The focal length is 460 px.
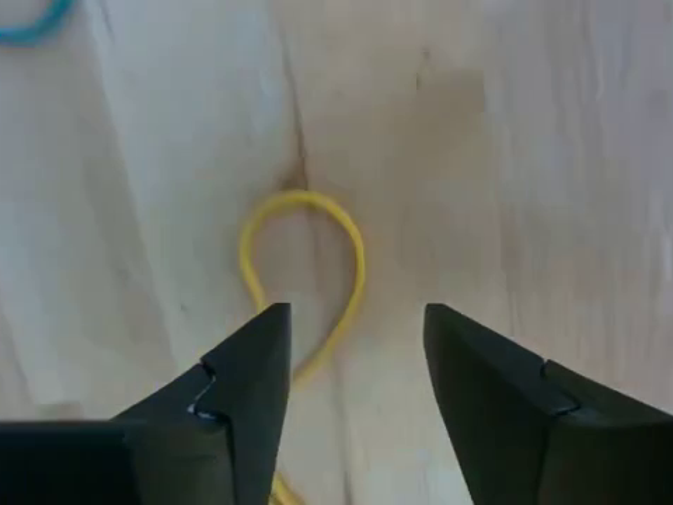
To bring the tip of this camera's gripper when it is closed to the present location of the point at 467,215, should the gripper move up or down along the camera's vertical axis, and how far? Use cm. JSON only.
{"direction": "up", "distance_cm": 2.7}

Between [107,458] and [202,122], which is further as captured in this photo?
[202,122]

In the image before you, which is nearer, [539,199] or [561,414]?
[561,414]

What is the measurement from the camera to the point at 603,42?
4.17 inches

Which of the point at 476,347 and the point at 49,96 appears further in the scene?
the point at 49,96

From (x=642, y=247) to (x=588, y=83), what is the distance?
43 mm

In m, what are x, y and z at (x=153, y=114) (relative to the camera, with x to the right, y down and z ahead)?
(-0.046, -0.035, 0.113)

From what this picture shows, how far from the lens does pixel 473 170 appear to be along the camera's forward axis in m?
0.11

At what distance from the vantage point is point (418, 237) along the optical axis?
11.7cm

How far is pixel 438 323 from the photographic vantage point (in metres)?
0.10

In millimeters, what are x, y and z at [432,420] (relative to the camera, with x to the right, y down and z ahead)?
(26, 46, 126)

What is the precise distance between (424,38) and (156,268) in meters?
0.09

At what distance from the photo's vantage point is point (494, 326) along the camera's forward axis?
4.73 inches

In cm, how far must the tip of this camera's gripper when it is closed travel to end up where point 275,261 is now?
3.0

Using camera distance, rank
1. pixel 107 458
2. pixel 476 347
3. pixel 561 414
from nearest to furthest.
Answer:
pixel 107 458, pixel 561 414, pixel 476 347

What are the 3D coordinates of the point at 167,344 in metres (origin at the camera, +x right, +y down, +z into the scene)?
(-0.047, 0.025, 0.125)

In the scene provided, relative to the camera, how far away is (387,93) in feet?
0.36

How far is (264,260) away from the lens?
0.12 meters

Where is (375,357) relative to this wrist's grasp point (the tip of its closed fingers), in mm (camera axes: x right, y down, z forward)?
(3, 10, 14)

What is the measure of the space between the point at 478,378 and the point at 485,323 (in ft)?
0.14

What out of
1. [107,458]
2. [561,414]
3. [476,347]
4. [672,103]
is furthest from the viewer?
[672,103]

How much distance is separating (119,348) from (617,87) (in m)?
0.14

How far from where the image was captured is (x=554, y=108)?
109 millimetres

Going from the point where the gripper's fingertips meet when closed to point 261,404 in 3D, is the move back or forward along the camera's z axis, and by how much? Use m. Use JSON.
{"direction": "back", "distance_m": 0.038}

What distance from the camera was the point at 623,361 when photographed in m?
0.12

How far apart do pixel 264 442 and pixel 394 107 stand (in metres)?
0.08
